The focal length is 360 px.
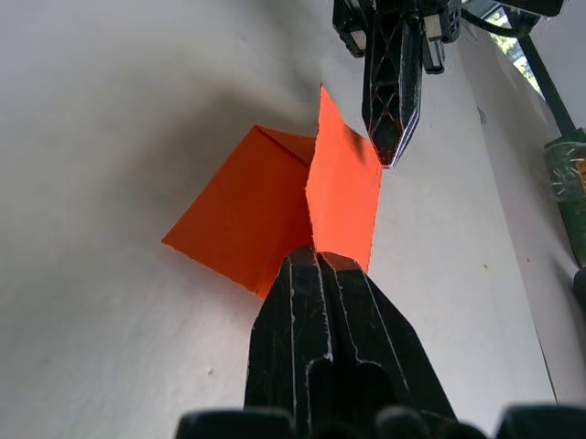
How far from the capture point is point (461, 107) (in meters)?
0.353

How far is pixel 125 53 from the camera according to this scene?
135 millimetres

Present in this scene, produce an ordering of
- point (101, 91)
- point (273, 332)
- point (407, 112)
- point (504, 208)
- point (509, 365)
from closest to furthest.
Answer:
point (273, 332) < point (101, 91) < point (407, 112) < point (509, 365) < point (504, 208)

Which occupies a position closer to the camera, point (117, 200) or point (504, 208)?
point (117, 200)

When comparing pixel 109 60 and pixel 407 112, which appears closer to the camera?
pixel 109 60

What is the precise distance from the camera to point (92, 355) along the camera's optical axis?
0.306 ft

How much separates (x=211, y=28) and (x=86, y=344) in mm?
147

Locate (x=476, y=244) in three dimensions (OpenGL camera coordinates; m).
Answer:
(0.130, -0.020, -0.253)

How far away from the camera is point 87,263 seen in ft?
0.331

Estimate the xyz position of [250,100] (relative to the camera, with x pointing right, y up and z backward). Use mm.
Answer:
(-20, 55, -168)

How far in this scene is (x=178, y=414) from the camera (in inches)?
3.97

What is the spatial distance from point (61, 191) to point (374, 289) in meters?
0.093

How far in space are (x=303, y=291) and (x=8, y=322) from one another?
0.240ft

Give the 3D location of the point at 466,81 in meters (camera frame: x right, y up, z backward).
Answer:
(0.196, 0.153, -0.404)

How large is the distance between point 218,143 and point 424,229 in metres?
0.136

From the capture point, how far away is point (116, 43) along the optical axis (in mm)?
134

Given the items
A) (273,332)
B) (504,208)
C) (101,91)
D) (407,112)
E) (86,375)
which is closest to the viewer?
(273,332)

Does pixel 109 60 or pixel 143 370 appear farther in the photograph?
pixel 109 60

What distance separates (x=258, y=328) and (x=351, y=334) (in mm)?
17

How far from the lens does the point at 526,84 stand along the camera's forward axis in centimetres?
63.7

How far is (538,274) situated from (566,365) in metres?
0.074

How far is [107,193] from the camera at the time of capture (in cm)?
11.1

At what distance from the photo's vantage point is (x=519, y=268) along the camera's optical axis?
28.6cm
